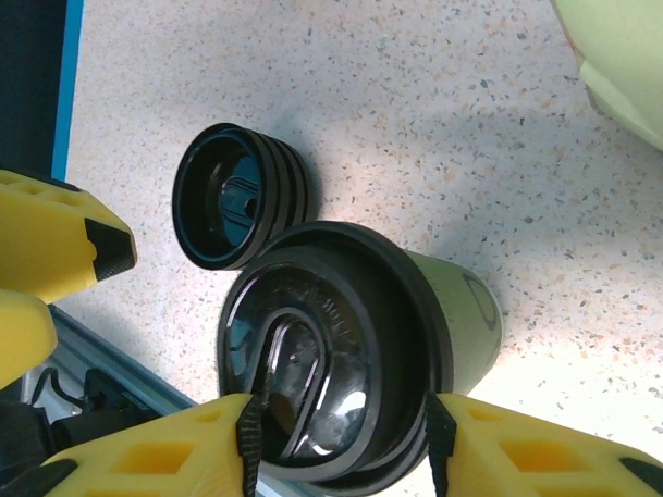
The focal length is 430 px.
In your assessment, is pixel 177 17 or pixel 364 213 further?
pixel 177 17

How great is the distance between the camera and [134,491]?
5.8cm

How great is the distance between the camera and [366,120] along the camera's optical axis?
10.35 inches

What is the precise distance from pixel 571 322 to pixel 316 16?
0.812 feet

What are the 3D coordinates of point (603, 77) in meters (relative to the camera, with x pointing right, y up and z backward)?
(0.086, 0.054, -0.133)

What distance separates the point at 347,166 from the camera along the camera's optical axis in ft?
0.887

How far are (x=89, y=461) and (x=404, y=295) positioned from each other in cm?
8.2

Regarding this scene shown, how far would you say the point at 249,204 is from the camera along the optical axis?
0.862ft

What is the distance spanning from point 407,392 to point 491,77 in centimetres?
17.4

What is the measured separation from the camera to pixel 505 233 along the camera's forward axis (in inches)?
8.22

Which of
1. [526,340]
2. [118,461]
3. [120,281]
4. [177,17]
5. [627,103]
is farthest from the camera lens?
[120,281]

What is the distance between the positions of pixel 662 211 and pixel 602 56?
8.9cm

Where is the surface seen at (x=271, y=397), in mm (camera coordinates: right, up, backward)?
(-19, -49, -138)

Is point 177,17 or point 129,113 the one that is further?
point 129,113

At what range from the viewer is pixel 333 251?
12.8 centimetres

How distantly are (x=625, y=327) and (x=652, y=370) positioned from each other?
0.019 meters

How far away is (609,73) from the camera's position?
124 millimetres

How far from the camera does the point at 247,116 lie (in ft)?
1.086

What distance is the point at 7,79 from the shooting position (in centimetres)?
55.1

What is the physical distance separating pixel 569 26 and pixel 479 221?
0.111 metres

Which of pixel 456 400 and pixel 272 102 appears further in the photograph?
pixel 272 102

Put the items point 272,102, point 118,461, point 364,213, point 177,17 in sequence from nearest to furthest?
point 118,461 < point 364,213 < point 272,102 < point 177,17

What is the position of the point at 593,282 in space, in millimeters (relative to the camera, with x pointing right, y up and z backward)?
(116, -15, -185)
